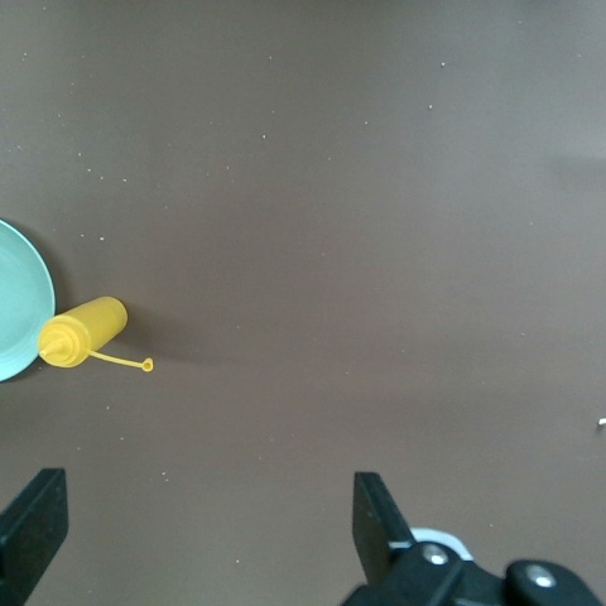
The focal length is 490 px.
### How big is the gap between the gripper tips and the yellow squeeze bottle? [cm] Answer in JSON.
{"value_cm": 29.6}

